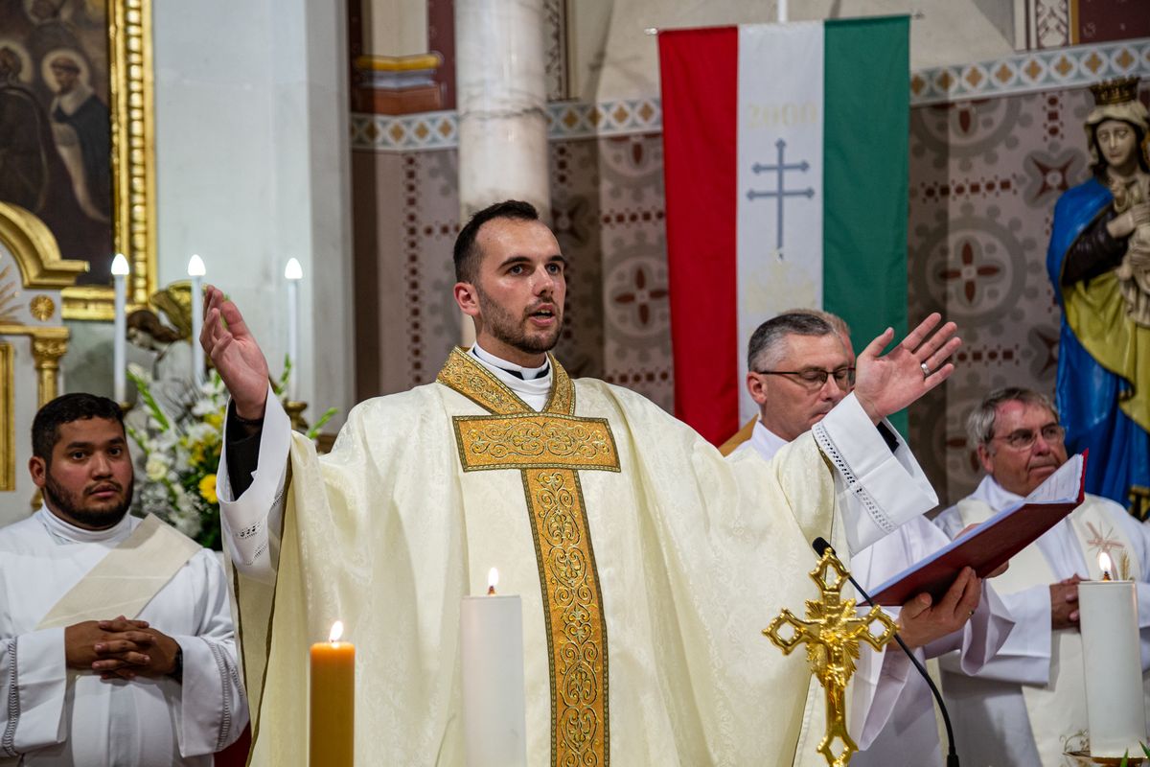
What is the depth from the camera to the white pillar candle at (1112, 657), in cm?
269.9
